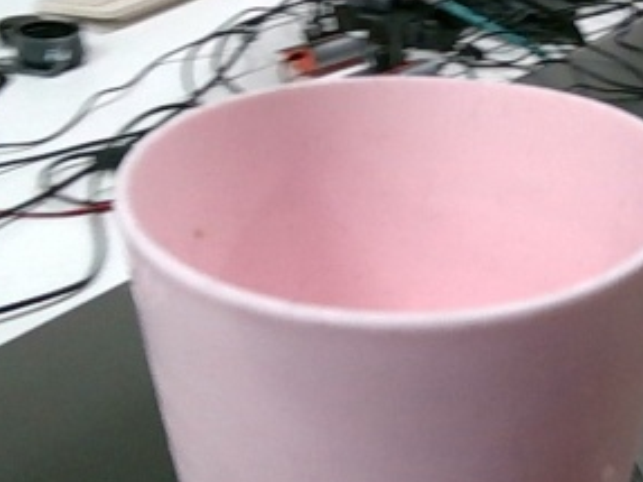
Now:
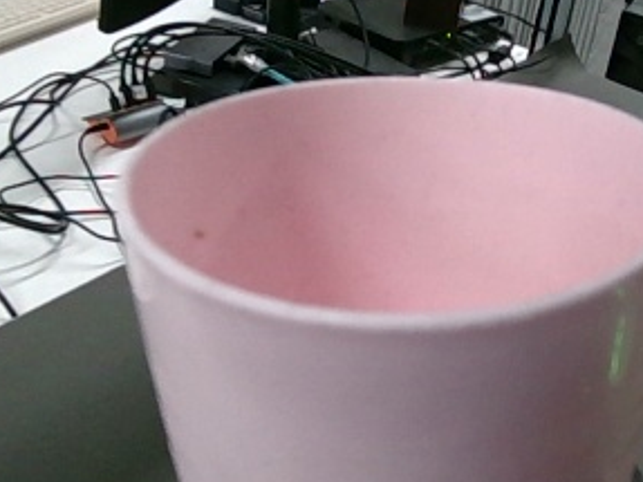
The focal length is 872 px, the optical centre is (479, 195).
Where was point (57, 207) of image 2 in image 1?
hidden
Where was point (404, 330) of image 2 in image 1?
moved
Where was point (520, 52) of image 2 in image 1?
out of view
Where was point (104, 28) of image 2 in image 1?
out of view
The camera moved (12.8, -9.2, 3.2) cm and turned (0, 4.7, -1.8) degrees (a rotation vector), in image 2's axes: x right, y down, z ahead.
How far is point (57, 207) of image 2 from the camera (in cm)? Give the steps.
Match in image 1: hidden, so can't triangulate
Estimated depth ≈ 82.9 cm
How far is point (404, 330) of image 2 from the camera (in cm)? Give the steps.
Match in image 1: it moved, so can't triangulate
Estimated depth ≈ 7.7 cm
